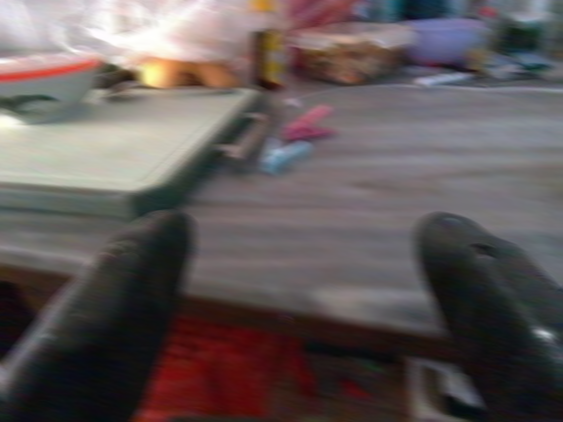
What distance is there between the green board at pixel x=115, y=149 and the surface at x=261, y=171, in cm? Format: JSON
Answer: {"estimate_cm": 12.9}
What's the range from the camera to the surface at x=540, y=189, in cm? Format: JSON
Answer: {"estimate_cm": 23.7}
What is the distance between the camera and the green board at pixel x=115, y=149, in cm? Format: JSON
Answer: {"estimate_cm": 30.3}
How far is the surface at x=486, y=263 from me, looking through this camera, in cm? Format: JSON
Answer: {"estimate_cm": 7.1}
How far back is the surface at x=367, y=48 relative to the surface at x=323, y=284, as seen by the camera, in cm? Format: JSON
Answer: {"estimate_cm": 29.6}
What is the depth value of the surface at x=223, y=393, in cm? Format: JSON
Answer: {"estimate_cm": 42.9}
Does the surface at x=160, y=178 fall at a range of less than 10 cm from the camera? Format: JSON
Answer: {"estimate": false}
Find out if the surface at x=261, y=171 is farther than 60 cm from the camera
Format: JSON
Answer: {"estimate": false}
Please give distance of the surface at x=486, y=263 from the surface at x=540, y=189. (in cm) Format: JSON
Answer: {"estimate_cm": 21.3}
